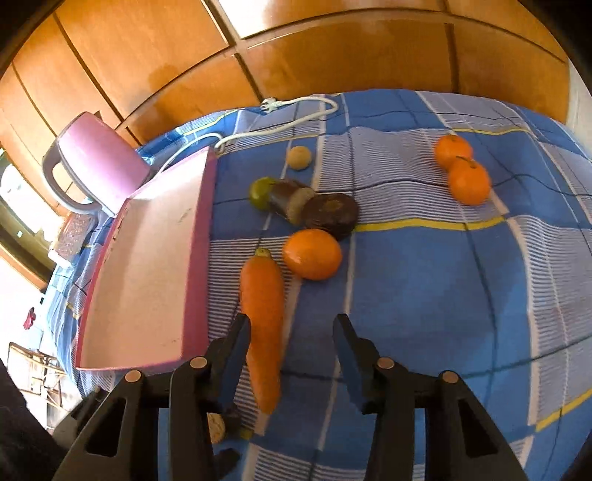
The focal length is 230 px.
**Question:** I want to know how far the small tan ball is from the camera.
(A) 22.5 centimetres
(B) 10.8 centimetres
**Answer:** (A)

**Question:** I need the actual distance from the carrot located at [263, 315] to the plug located at [269, 105], not the on-screen one.
(A) 40.4 centimetres
(B) 58.9 centimetres
**Answer:** (A)

**Question:** Identify whichever of the carrot and the plug lies farther from the camera.
(A) the plug
(B) the carrot
**Answer:** (A)

**Question:** Verify: width of the small tan ball > 5 centimetres?
(A) No
(B) Yes
**Answer:** (A)

